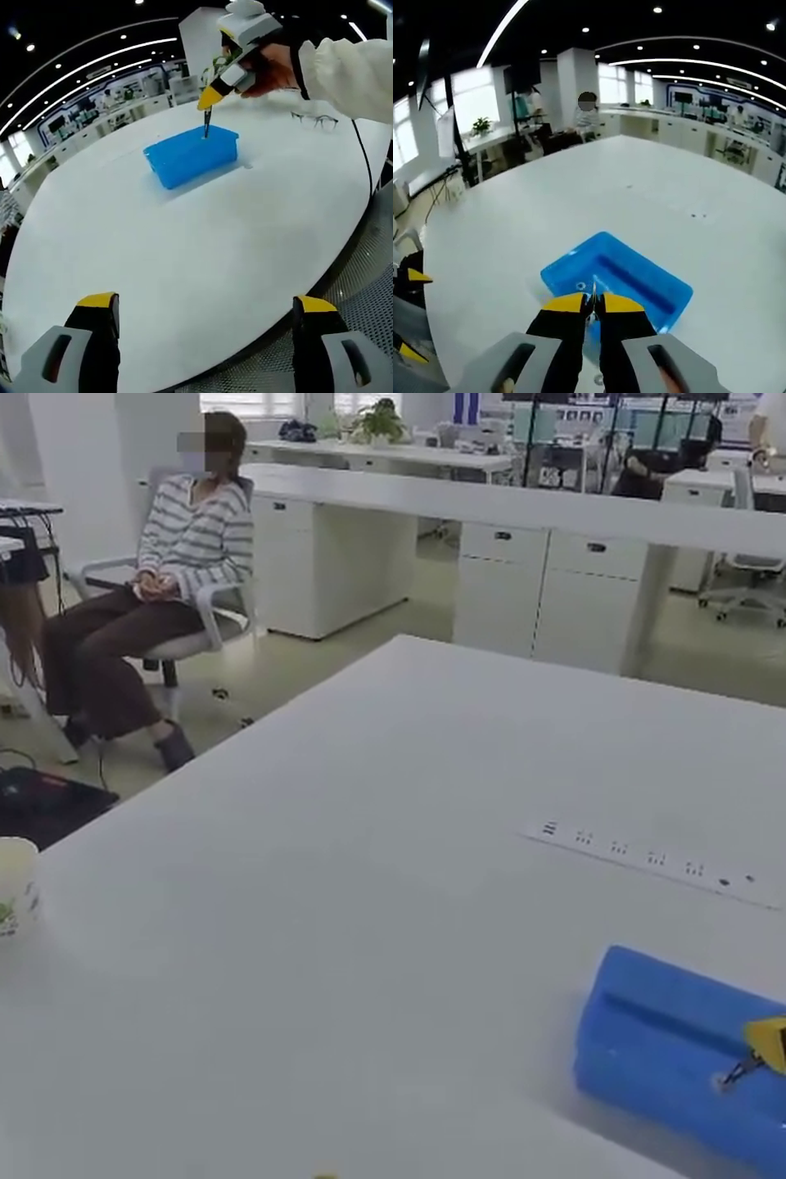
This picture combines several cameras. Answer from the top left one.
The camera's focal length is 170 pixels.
| which farther the tweezers at [207, 123] vs pixel [69, 145] | pixel [69, 145] |
| which farther pixel [322, 232] vs pixel [195, 88] | pixel [195, 88] |
| which farther pixel [130, 197] vs pixel [285, 233] | pixel [130, 197] |
| which farther pixel [218, 334] vs pixel [223, 273] | pixel [223, 273] |
